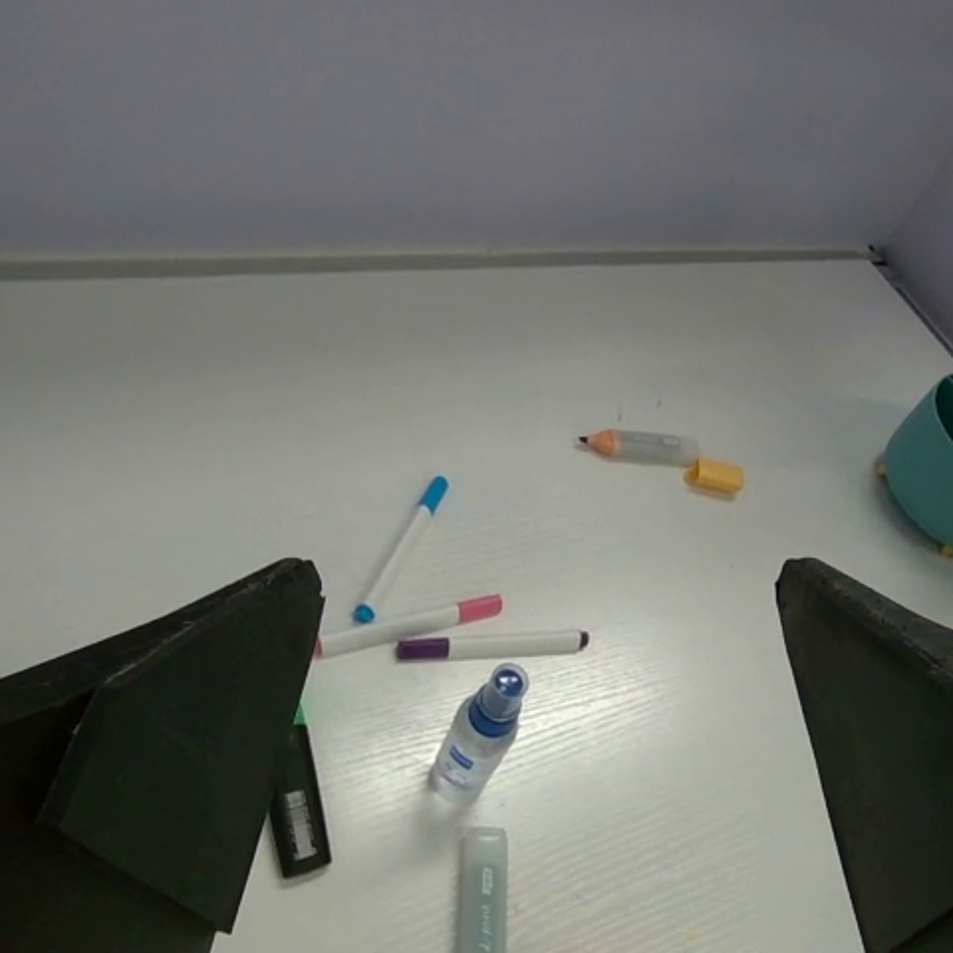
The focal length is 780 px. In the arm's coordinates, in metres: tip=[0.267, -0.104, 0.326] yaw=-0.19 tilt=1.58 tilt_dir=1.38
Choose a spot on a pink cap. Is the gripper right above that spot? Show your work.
Pink cap: pixel (485, 606)
Going straight down, the gripper lands at: (386, 912)
Offset right in the picture ≈ 0.034 m
Offset up in the picture ≈ 0.176 m
Picture right, in the arm's axes = (cos(yaw), sin(yaw)) = (cos(-0.19), sin(-0.19)) = (0.982, -0.189)
Picture up, in the arm's axes = (-sin(yaw), cos(yaw)) = (0.189, 0.982)
Move = offset right × picture right + offset up × picture up = 0.034 × (0.982, -0.189) + 0.176 × (0.189, 0.982) = (0.067, 0.166) m
New position = tip + move = (0.267, -0.104) + (0.067, 0.166) = (0.334, 0.062) m
Length of the move = √(0.067² + 0.166²) = 0.179 m
Lined up (within 0.02 m)? 0.179 ≥ 0.02, so no
